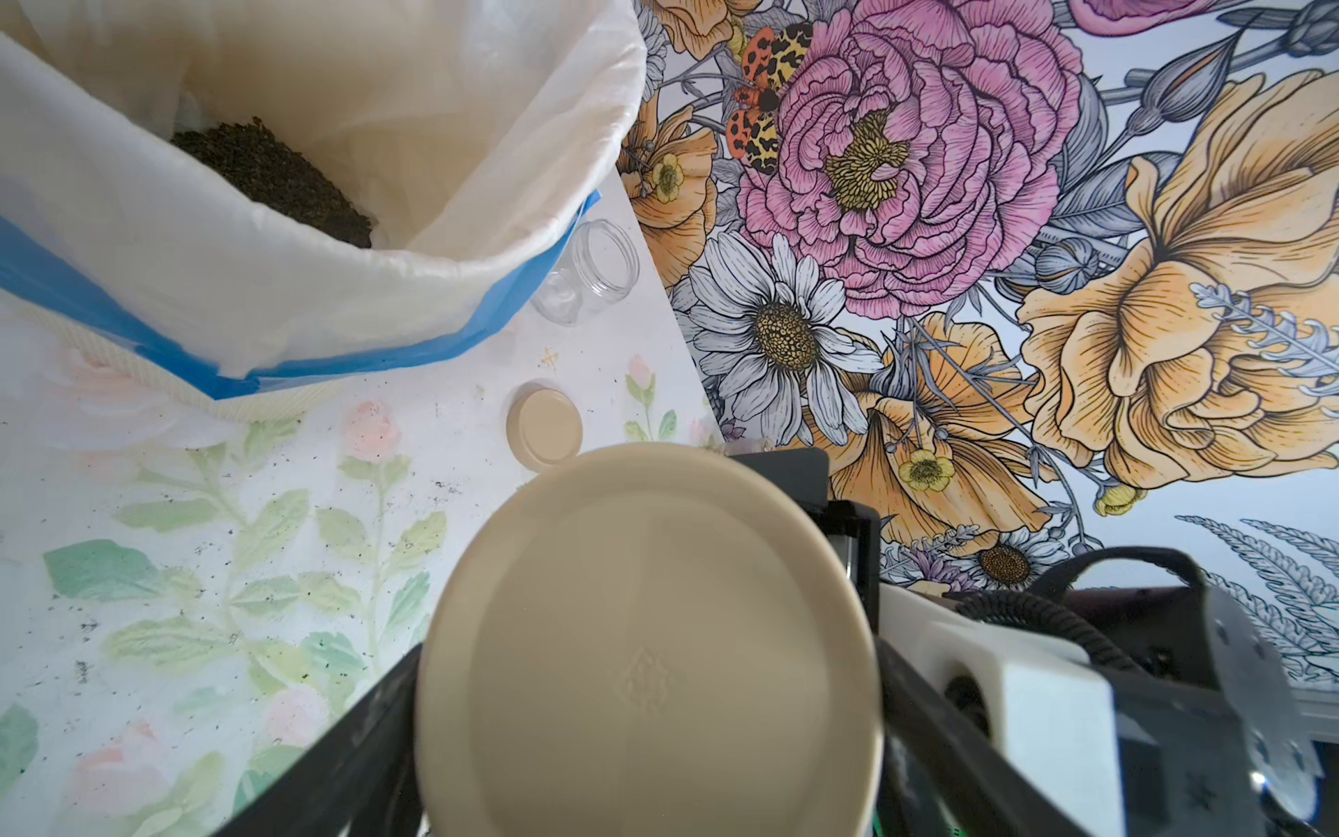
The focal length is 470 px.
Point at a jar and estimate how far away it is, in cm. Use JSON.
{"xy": [597, 271], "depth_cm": 47.4}
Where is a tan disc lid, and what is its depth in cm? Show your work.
Location: (541, 420)
Edge pixels: (508, 441), (578, 414)
Apparent size = √((578 − 508)² + (441 − 414)²) = 75 px
True size ≈ 8.3 cm
Distance from the camera = focal length × true size / apparent size = 470 × 8.3 / 75 = 52.0 cm
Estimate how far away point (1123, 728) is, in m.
0.088
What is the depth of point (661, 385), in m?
0.657
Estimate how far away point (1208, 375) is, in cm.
45.9
